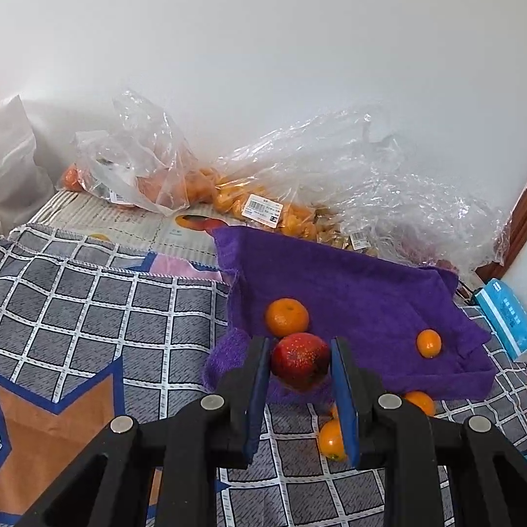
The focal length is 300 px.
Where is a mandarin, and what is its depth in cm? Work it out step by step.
Location: (286, 317)
Edge pixels: (264, 322), (308, 311)
Apparent size = sqrt((308 - 264)^2 + (322 - 311)^2) = 45 px
Physical size: about 4.2 cm
Depth = focal length * physical size / apparent size = 300 * 4.2 / 45 = 28.0 cm
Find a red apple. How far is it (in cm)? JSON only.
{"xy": [300, 359], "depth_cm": 11.2}
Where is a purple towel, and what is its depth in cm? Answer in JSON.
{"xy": [353, 281], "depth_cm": 41.3}
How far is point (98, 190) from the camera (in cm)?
31.8
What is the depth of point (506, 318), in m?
0.431
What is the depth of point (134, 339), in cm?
22.3
